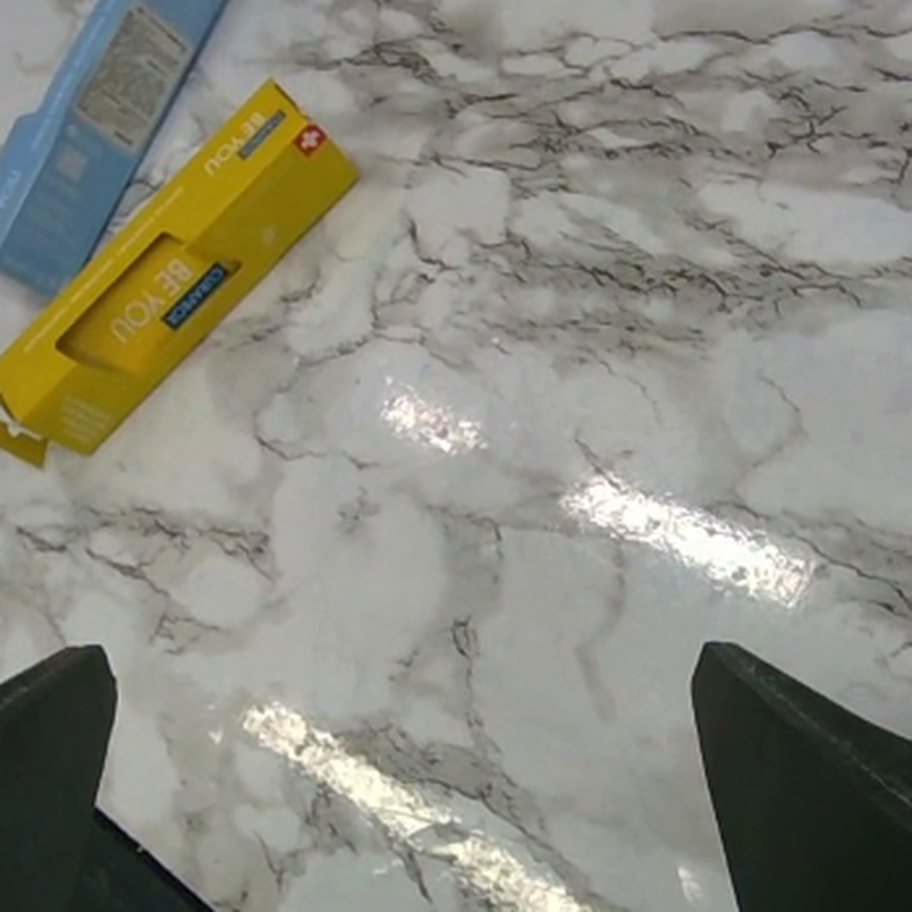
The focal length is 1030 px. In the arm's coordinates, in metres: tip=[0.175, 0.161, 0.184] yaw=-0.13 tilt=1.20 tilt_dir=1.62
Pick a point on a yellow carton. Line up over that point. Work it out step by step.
Yellow carton: pixel (260, 184)
Spot straight below the gripper: (660, 755)
Gap right in the image ~ -0.123 m
Gap up in the image ~ 0.205 m
Image right, in the arm's axes = (cos(yaw), sin(yaw)) = (cos(-0.13), sin(-0.13)) = (0.992, -0.130)
Image up, in the arm's axes = (-sin(yaw), cos(yaw)) = (0.130, 0.992)
Move = gap right * image right + gap up * image up = -0.123 * (0.992, -0.130) + 0.205 * (0.130, 0.992) = (-0.095, 0.219) m
Target = tip + move = (0.175, 0.161) + (-0.095, 0.219) = (0.080, 0.380) m
Length of the move = sqrt((-0.095)**2 + 0.219**2) = 0.239 m
Lined up before the move (within 0.02 m)? 0.239 >= 0.02, so no
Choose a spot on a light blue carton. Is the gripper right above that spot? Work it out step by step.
Light blue carton: pixel (69, 158)
Spot straight below the gripper: (660, 755)
Gap right in the image ~ -0.220 m
Gap up in the image ~ 0.248 m
Image right, in the arm's axes = (cos(yaw), sin(yaw)) = (cos(-0.13), sin(-0.13)) = (0.992, -0.130)
Image up, in the arm's axes = (-sin(yaw), cos(yaw)) = (0.130, 0.992)
Move = gap right * image right + gap up * image up = -0.220 * (0.992, -0.130) + 0.248 * (0.130, 0.992) = (-0.186, 0.275) m
Target = tip + move = (0.175, 0.161) + (-0.186, 0.275) = (-0.011, 0.436) m
Length of the move = sqrt((-0.186)**2 + 0.275**2) = 0.332 m
Lined up (within 0.02 m)? 0.332 >= 0.02, so no
